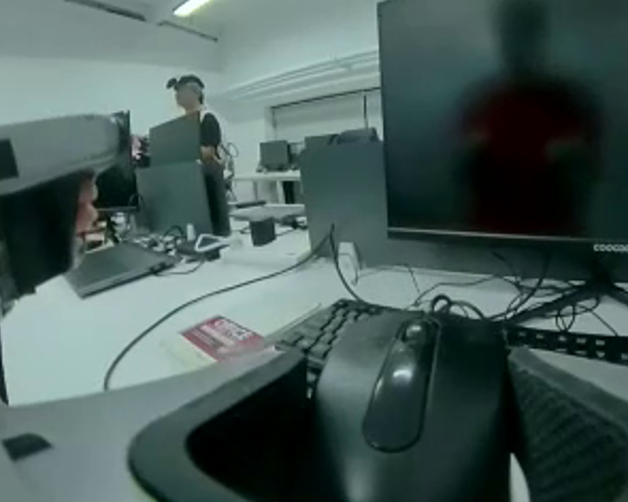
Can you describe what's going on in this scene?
This is an office with white desks, computer screens, dark partitions and a lot of loose cables. A gripper is positioned around a black object in the foreground, with a keyboard just behind it. In the background, a person wearing something on their head is standing by the desks.

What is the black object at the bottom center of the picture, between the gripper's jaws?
It is a black computer mouse with a scroll wheel.

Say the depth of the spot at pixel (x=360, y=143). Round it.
22in

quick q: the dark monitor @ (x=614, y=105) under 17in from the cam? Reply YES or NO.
YES

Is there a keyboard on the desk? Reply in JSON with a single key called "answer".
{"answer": "yes"}

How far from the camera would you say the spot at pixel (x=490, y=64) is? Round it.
12in

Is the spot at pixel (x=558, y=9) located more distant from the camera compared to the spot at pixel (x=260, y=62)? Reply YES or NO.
NO

